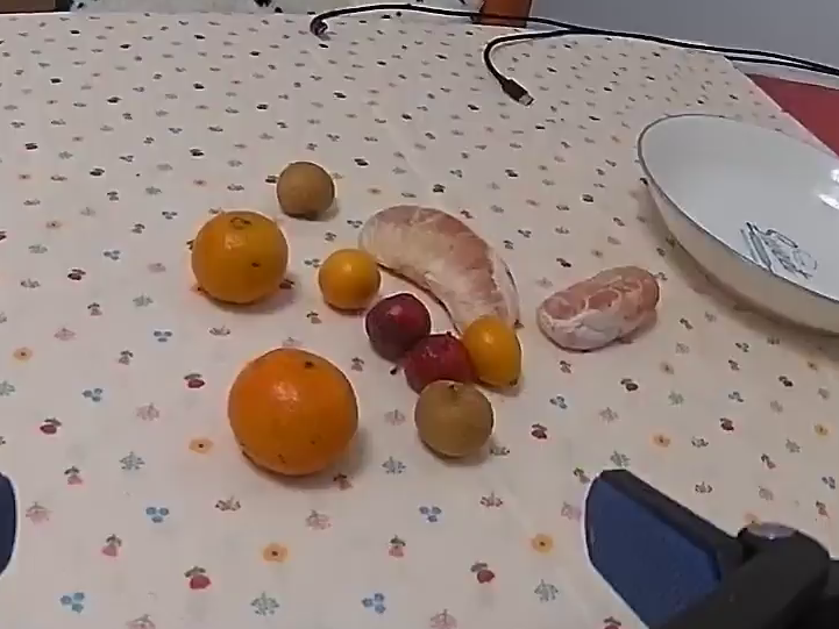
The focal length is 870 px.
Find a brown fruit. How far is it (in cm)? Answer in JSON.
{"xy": [453, 416], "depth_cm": 29.3}
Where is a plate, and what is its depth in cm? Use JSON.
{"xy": [782, 222], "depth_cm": 47.7}
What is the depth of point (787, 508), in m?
0.294
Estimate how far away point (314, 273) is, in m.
0.384
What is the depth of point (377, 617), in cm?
24.4
